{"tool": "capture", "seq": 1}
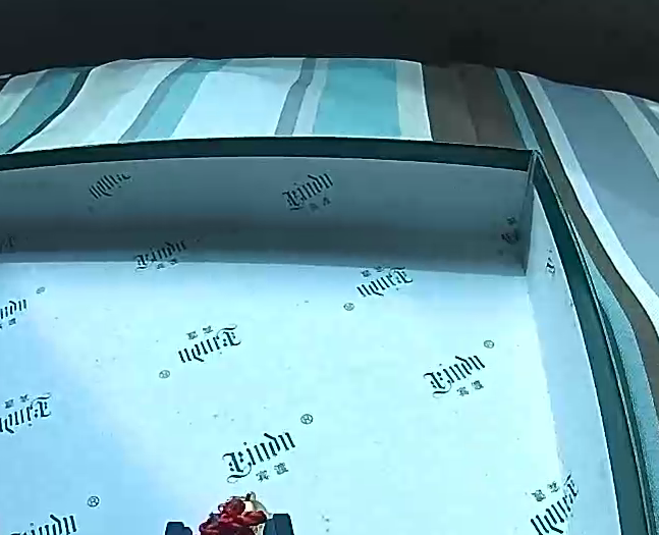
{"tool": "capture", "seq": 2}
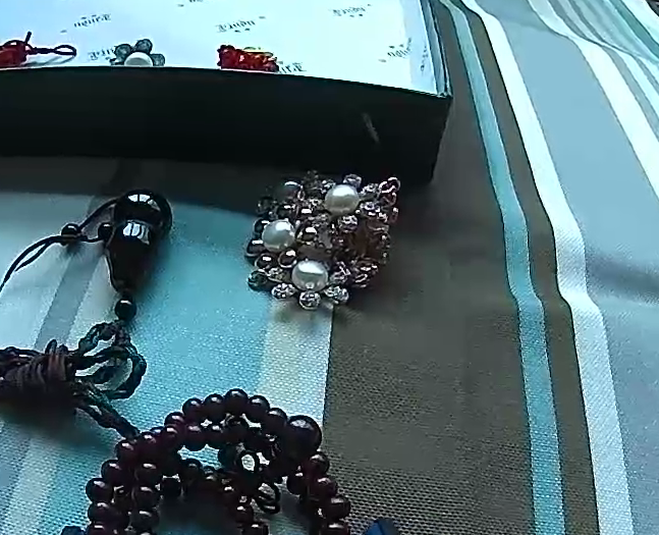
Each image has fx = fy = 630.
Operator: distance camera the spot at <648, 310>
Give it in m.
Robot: 0.180 meters
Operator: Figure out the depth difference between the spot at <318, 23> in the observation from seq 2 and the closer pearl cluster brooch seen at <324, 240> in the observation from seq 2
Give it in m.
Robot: 0.118 meters
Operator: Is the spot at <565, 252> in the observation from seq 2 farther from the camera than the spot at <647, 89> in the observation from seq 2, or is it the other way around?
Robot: the spot at <647, 89> in the observation from seq 2
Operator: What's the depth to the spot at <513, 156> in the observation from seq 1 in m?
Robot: 0.202 meters
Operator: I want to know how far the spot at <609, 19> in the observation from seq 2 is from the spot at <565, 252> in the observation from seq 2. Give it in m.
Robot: 0.336 meters
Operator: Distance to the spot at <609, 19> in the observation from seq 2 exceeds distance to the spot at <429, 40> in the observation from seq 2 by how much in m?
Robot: 0.198 meters
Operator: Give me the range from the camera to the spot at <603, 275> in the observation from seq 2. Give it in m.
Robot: 0.186 meters
